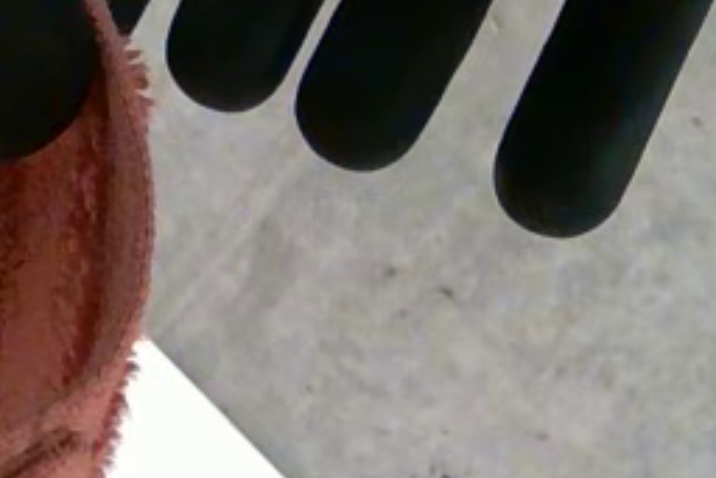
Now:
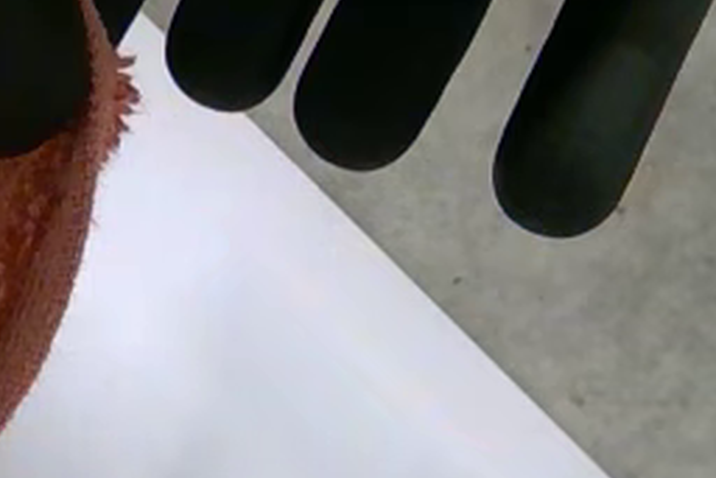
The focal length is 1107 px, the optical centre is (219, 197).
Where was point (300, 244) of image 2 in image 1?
out of view
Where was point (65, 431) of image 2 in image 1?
out of view
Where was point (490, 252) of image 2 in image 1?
out of view
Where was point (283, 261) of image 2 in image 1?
out of view
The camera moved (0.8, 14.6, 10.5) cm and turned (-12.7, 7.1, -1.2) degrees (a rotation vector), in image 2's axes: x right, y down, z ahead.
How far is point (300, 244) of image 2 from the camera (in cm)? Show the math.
Match in image 1: out of view, so can't triangulate
Depth by eye ≈ 53.8 cm
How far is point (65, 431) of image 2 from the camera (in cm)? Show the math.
Match in image 1: out of view, so can't triangulate
Depth by eye ≈ 28.7 cm
